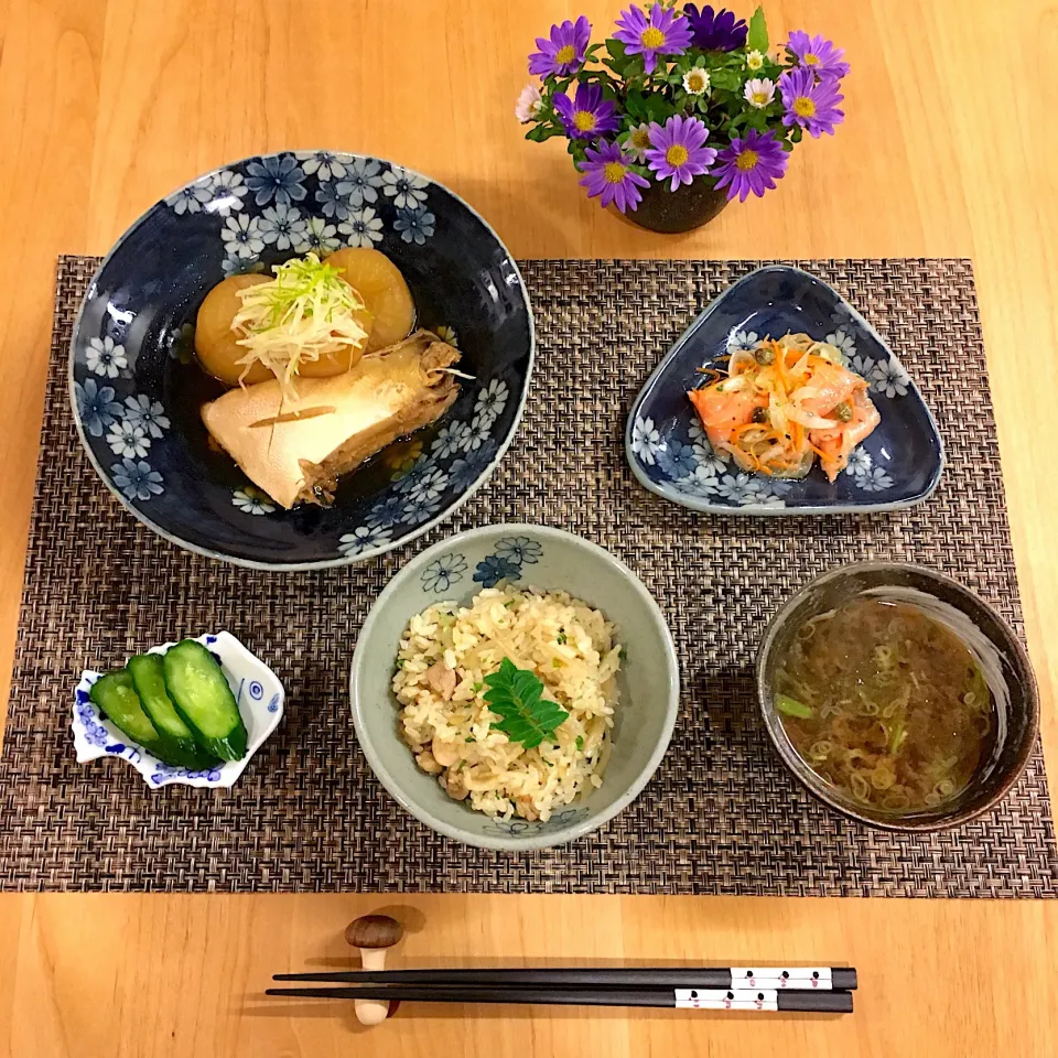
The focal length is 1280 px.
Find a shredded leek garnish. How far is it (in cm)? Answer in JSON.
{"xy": [298, 317], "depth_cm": 49.0}
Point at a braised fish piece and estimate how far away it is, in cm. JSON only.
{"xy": [332, 417], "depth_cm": 50.5}
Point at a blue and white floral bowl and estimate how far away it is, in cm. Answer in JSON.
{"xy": [258, 237], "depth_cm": 51.8}
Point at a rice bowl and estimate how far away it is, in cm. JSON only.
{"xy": [462, 586], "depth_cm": 48.6}
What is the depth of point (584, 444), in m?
0.534
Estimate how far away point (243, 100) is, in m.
0.583
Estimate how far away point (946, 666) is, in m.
0.471
